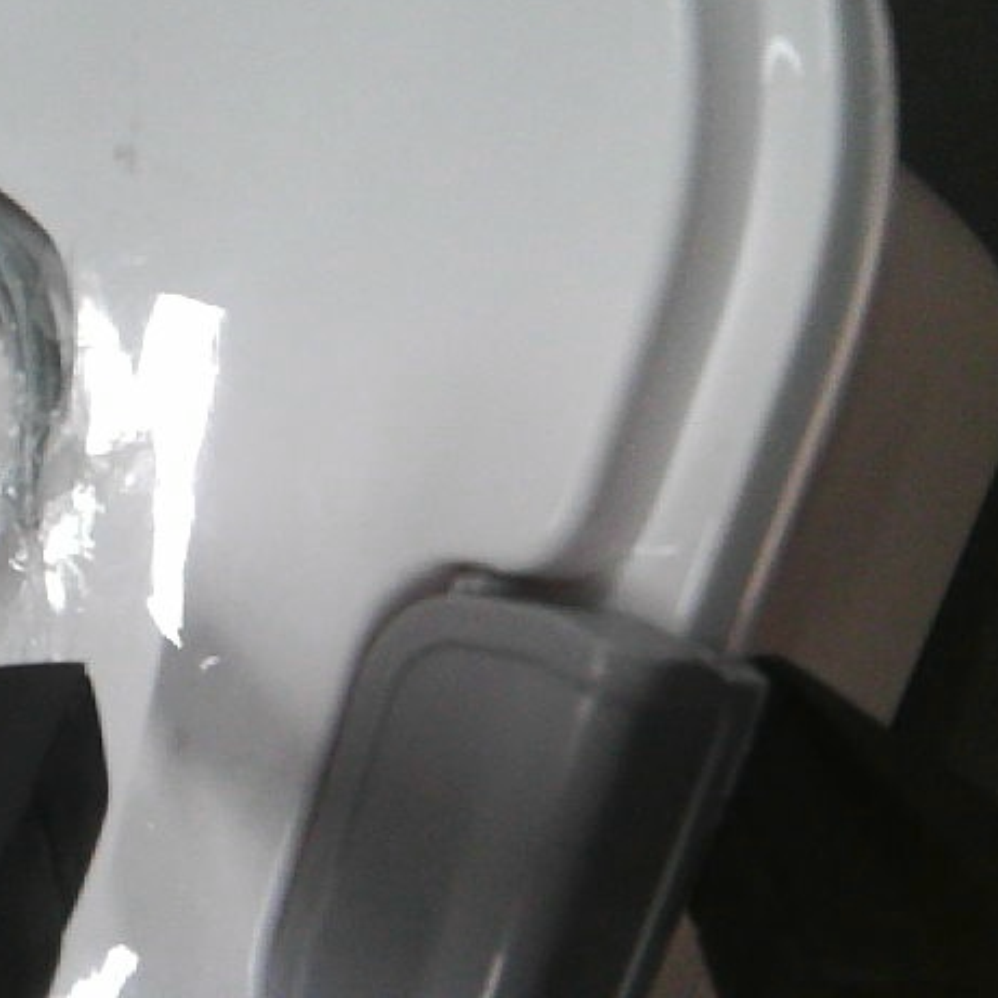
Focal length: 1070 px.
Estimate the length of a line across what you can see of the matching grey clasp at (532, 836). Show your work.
Real size ≈ 3.5 cm
Endpoints: (324, 767), (687, 888)
Apparent size = √((687 - 324)² + (888 - 767)²) = 383 px
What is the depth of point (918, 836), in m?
0.077
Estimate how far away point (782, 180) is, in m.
0.084
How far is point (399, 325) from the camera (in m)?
0.106
